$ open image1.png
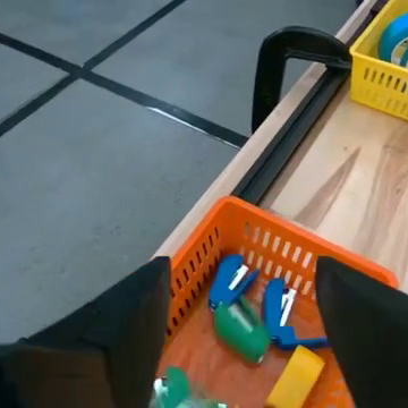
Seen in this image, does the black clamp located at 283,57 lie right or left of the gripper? right
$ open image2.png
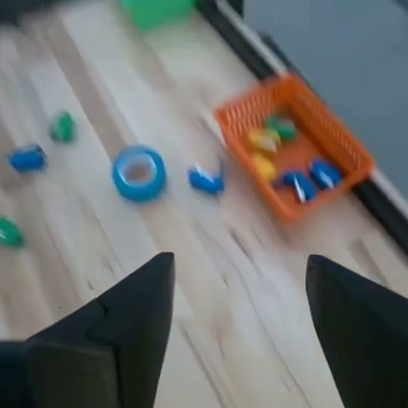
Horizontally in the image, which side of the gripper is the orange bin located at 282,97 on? right
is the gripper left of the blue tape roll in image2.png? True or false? false
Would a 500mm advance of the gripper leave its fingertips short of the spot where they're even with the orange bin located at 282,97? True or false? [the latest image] false
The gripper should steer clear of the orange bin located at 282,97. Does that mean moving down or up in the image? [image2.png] down
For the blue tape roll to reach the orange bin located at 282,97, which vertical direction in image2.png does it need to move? up
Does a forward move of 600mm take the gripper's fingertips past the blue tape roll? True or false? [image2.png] true
